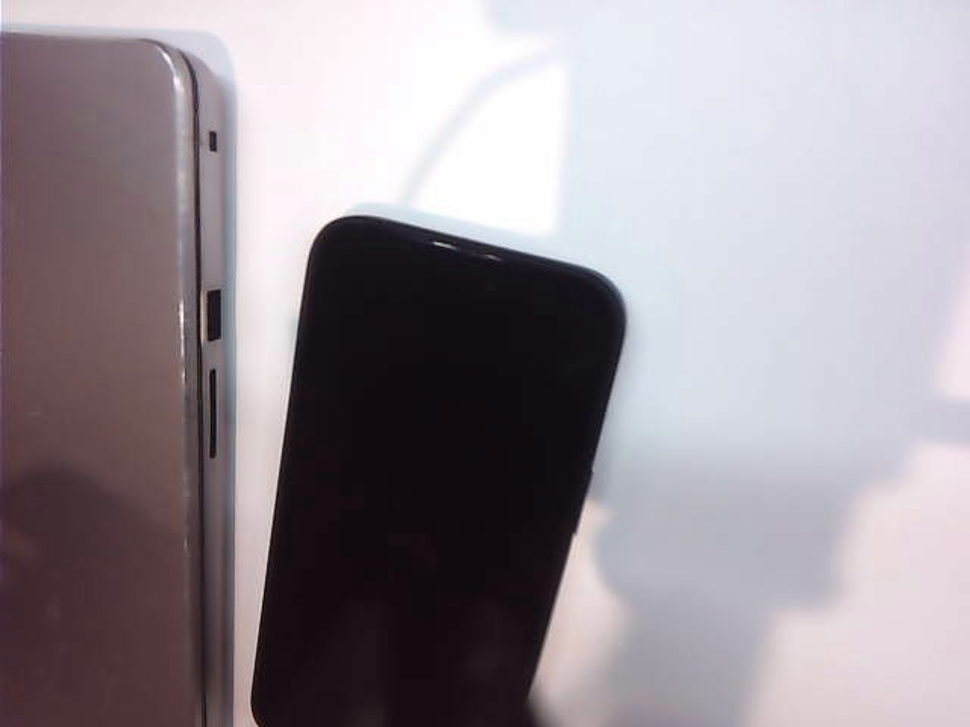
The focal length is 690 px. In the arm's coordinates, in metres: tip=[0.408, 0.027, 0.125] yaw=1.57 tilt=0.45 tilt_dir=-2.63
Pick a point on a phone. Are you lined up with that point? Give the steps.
Phone: pixel (440, 470)
Where the gripper would land: (538, 460)
Offset right in the image ≈ -0.026 m
Offset up in the image ≈ -0.005 m
Image right, in the arm's axes = (cos(yaw), sin(yaw)) = (cos(1.57), sin(1.57)) = (0.001, 1.000)
Image up, in the arm's axes = (-sin(yaw), cos(yaw)) = (-1.000, 0.001)
Move = offset right · image right + offset up · image up = -0.026 · (0.001, 1.000) + (-0.005) · (-1.000, 0.001) = (0.005, -0.026) m
New position = tip + move = (0.408, 0.027) + (0.005, -0.026) = (0.413, 0.001) m
Distance to move = √(0.005² + (-0.026)²) = 0.026 m
Lined up (within 0.02 m)? 0.026 ≥ 0.02, so no
